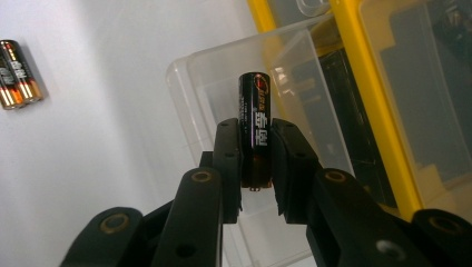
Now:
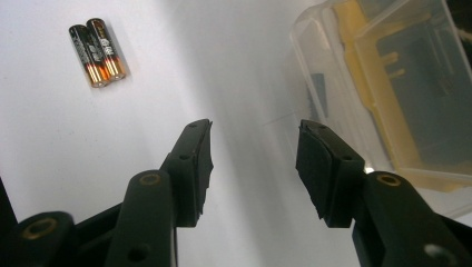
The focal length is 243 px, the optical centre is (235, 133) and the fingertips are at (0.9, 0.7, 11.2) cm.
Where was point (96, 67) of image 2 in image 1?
[8, 90]
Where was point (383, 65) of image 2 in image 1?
[298, 91]
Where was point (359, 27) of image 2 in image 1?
[275, 54]
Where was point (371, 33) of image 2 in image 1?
[285, 61]
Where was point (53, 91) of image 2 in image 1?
out of view
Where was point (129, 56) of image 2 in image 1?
[47, 77]
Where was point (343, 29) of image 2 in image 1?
[263, 57]
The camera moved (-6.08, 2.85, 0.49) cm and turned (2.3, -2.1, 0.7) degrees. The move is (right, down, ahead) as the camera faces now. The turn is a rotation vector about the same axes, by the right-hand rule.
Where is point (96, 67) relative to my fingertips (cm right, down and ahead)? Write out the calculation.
Match in image 1: (8, 90)
Lens distortion: small
Without the rotation = (8, 90) rotated by (-2.3, 2.1, -0.7) degrees = (25, 104)
Shift in x = 25 − 96 = -71 px
Pixels from centre = 25 − 235 = -210 px
Depth = (focal length × move right − pixels from centre × move ahead) ÷ shift = (243 × (-6.08) − (-210) × 0.49) ÷ (-71) = (-1477.44 − (-102.9)) ÷ (-71) = -1374.54 ÷ (-71) = 19.4 cm
Right of the camera = (x − centre x) × depth ÷ focal length = (96 − 235) × 19.4 ÷ 243 = -11.1 cm
Down from the camera = (y − centre y) × depth ÷ focal length = (67 − 133) × 19.4 ÷ 243 = -5.3 cm
Offset = (right, down, depth) − fingertips = (-11.1, -5.3, 19.4) − (0.9, 0.7, 11.2) = (-12.0, -6.0, 8.2) cm
Between the fingers? no
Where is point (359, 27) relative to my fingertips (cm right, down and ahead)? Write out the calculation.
Match in image 1: (275, 54)
Lens distortion: small
Without the rotation = (275, 54) rotated by (-2.3, 2.1, -0.7) degrees = (283, 64)
Shift in x = 283 − 359 = -76 px
Pixels from centre = 283 − 235 = 48 px
Depth = (focal length × move right − pixels from centre × move ahead) ÷ shift = (243 × (-6.08) − 48 × 0.49) ÷ (-76) = (-1477.44 − 23.52) ÷ (-76) = -1500.96 ÷ (-76) = 19.7 cm
Right of the camera = (x − centre x) × depth ÷ focal length = (359 − 235) × 19.7 ÷ 243 = 10.1 cm
Down from the camera = (y − centre y) × depth ÷ focal length = (27 − 133) × 19.7 ÷ 243 = -8.6 cm
Offset = (right, down, depth) − fingertips = (10.1, -8.6, 19.7) − (0.9, 0.7, 11.2) = (9.2, -9.3, 8.5) cm
Between the fingers? no
